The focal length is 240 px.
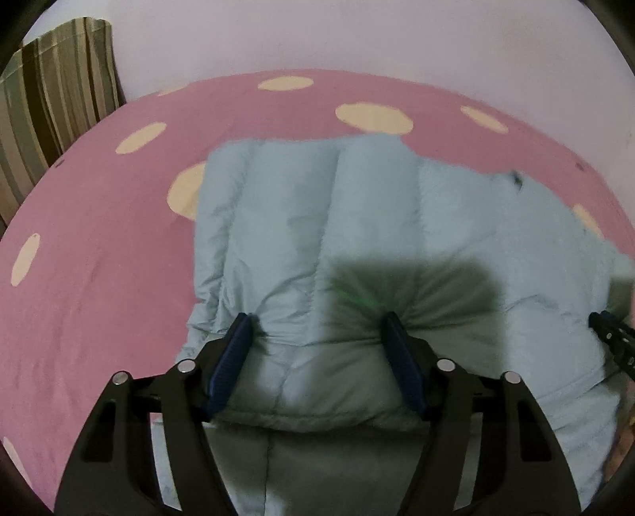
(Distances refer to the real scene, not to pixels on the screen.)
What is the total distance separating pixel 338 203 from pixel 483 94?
2.096 feet

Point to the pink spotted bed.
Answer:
[99, 237]

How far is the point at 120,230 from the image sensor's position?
17.9cm

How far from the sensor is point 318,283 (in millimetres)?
115

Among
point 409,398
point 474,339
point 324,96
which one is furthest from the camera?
point 324,96

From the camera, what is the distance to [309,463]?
0.082m

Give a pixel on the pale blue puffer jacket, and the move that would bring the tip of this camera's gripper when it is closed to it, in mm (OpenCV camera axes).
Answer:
[317,222], offset (1, -54, -3)

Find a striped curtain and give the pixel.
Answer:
(52,99)

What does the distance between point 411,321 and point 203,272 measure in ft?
0.372

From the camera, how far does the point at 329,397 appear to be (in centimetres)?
9.2

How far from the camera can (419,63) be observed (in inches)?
16.23

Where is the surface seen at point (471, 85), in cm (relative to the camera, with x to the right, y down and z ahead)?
(39.3, -43.7, 40.8)

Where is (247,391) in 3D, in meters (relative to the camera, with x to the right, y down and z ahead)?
(-0.030, 0.058, 0.094)

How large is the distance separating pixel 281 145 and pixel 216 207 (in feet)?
0.196

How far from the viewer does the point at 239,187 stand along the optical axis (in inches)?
5.56

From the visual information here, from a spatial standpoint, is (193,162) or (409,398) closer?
(409,398)

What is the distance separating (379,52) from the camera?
16.44 inches

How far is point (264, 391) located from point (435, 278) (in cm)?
10.2

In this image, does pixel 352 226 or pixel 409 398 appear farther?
pixel 352 226

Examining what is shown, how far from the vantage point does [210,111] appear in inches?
12.78
